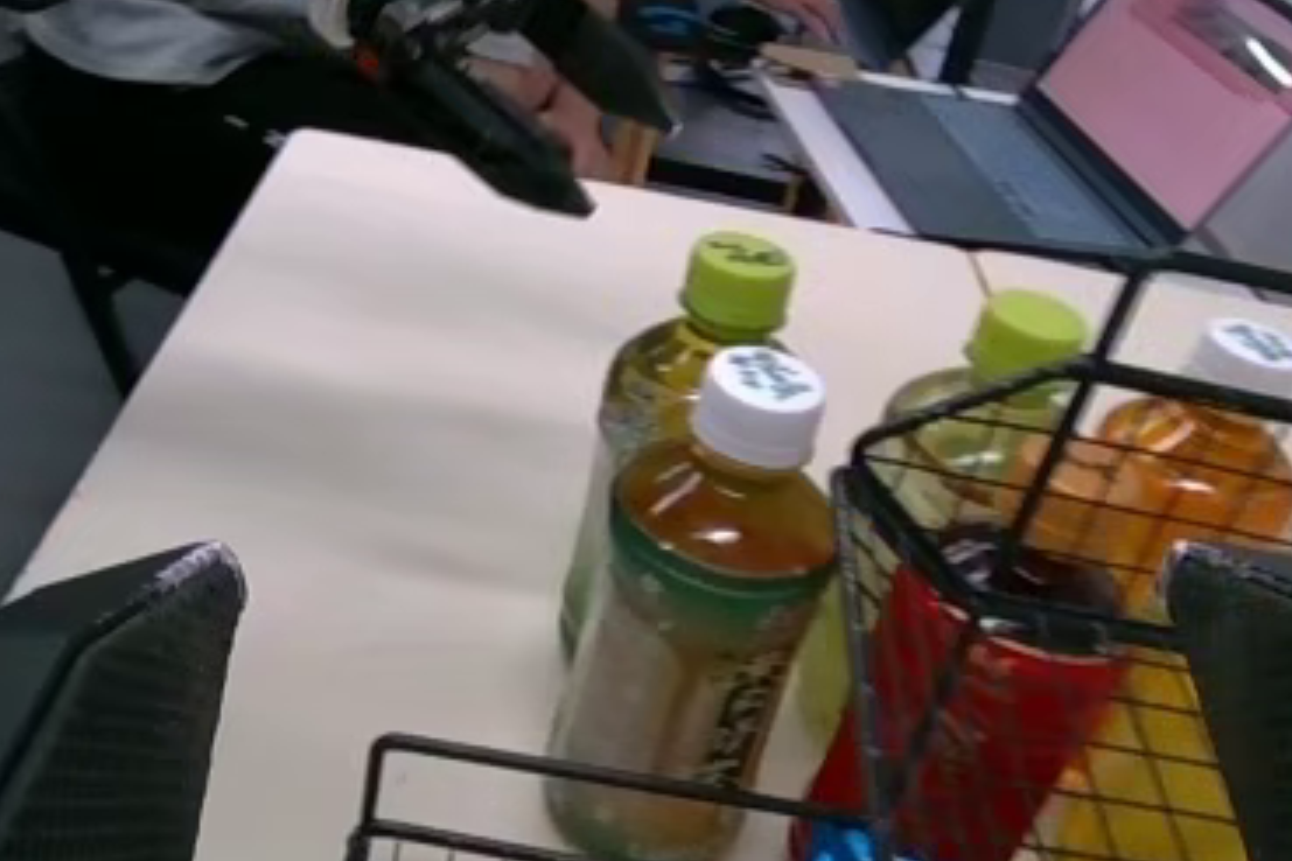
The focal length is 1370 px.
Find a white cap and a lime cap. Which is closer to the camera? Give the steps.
White cap: at (761, 400), depth ≈ 30.9 cm
Lime cap: at (737, 285), depth ≈ 36.3 cm
Depths: 30.9 < 36.3
Closer: white cap
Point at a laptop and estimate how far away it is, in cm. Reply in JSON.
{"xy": [1188, 68], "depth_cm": 119.2}
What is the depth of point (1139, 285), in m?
0.22
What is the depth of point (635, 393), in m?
0.38
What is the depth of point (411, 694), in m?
0.42
